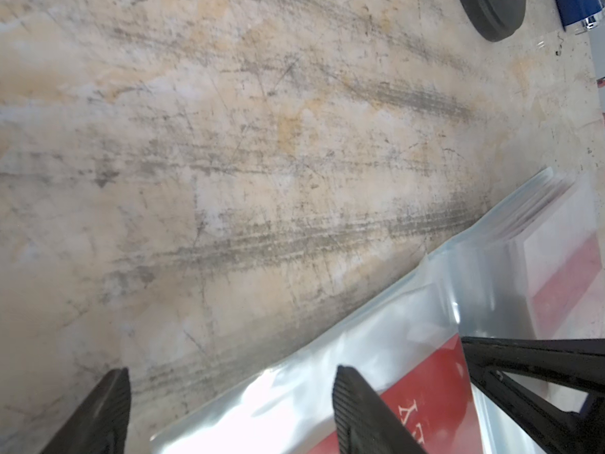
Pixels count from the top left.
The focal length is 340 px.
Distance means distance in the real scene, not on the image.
For the log: distance between pixel (558,25) and pixel (31,201)?
roughly 605 mm
Based on this photo, what's the distance between pixel (216,377) and pixel (163,42)?
roughly 114 mm
Find the depth of pixel (163,42).
roughly 112 mm
what is distance of pixel (229,369) to the camera
roughly 126 mm
Would pixel (31,201) be farther from the viewpoint than pixel (216,377)? (yes/no)
no
